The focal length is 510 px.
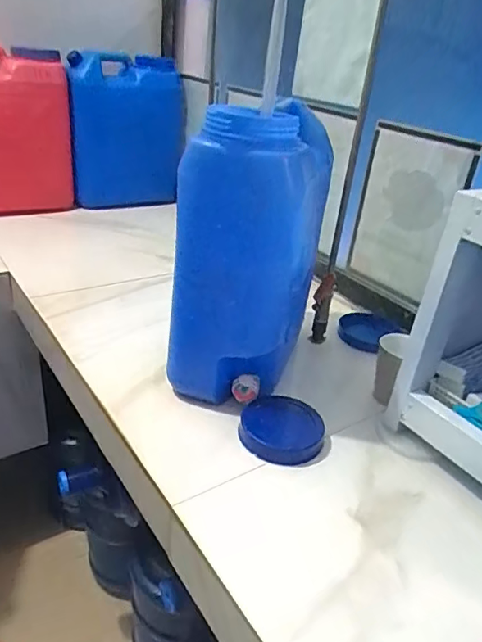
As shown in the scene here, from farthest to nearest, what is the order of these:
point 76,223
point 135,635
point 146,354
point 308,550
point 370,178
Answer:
1. point 76,223
2. point 135,635
3. point 370,178
4. point 146,354
5. point 308,550

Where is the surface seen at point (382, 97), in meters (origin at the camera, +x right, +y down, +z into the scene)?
(0.288, -0.457, 1.043)

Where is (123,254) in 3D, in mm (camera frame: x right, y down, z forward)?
(-319, -181, 1387)

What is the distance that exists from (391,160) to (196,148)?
0.520 meters

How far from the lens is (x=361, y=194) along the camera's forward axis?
1055 millimetres

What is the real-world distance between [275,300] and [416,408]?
25.1cm

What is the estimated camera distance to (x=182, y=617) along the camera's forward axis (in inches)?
41.32

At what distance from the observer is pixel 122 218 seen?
1492mm

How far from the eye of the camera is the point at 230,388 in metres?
0.761

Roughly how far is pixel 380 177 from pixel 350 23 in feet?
0.995

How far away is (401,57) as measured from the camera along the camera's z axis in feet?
3.275

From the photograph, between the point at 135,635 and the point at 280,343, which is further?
the point at 135,635

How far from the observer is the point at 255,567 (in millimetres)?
556

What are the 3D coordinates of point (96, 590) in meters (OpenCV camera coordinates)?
(-0.448, 0.834, 1.585)

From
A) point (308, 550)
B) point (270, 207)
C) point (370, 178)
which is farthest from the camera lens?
point (370, 178)

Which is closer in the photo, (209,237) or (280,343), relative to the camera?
(209,237)

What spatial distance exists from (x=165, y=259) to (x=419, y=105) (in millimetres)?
686

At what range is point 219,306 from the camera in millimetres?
681

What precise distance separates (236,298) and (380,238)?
489mm

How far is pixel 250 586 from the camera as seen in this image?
0.538 meters

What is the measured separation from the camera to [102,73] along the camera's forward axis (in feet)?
4.427

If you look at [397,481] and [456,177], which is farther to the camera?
[456,177]

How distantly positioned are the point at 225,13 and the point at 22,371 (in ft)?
2.871
